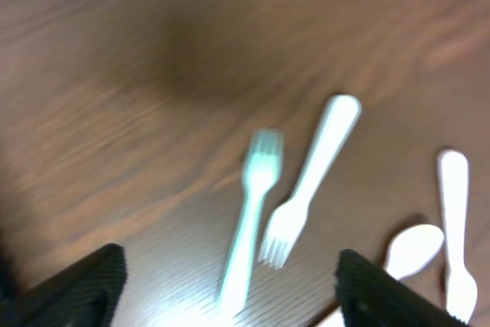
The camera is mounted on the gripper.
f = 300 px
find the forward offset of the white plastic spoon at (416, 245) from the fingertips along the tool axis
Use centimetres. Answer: 13.2 centimeters
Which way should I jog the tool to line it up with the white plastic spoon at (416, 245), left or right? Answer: right
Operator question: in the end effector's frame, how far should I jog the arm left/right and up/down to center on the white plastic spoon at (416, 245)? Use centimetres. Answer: 16.4 centimeters right and 10.2 centimeters down
